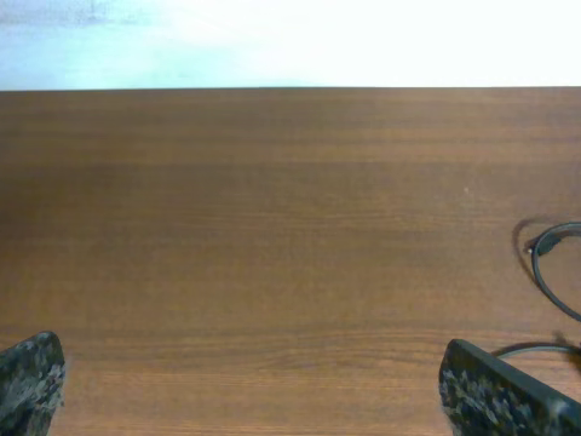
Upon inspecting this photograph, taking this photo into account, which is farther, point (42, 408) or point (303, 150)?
point (303, 150)

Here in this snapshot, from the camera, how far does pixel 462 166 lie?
22.30 inches

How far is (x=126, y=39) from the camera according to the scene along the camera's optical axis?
1.771 ft

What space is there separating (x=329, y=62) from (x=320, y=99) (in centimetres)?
5.6

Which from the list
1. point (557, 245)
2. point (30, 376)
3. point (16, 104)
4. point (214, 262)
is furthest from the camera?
point (16, 104)

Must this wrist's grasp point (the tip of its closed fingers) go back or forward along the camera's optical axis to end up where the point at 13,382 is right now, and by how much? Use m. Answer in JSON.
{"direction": "back", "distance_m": 0.025}

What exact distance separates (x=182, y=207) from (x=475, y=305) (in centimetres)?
37.7

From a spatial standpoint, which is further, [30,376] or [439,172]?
[439,172]

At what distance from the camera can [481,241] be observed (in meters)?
0.510

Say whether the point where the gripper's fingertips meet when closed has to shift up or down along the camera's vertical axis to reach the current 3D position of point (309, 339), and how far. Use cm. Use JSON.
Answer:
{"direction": "down", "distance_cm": 10.1}

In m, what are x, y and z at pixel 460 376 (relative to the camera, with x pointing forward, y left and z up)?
(0.092, -0.038, -0.036)

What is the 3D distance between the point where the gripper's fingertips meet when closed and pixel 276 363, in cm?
35.4

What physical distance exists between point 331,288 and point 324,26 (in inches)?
13.85

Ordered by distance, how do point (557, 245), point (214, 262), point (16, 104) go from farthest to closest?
point (16, 104)
point (557, 245)
point (214, 262)

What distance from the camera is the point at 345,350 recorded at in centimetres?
43.6

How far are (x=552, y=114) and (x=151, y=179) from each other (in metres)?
0.603

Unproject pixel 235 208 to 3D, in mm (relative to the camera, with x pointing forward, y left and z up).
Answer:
(516, 73, 12)

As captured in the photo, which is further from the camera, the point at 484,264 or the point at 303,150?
the point at 303,150

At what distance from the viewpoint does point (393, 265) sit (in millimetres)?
489

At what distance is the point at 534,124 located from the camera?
611mm

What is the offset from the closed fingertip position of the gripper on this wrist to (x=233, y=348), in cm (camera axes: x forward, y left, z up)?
(33.6, 5.6, -11.0)

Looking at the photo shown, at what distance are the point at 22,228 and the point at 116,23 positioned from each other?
0.996ft

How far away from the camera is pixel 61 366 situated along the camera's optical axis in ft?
0.297

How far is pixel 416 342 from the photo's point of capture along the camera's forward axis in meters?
0.445

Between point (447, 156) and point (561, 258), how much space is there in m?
0.188

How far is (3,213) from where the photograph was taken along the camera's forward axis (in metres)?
0.497

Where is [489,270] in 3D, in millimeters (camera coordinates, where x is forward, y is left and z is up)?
(491, -239, -64)
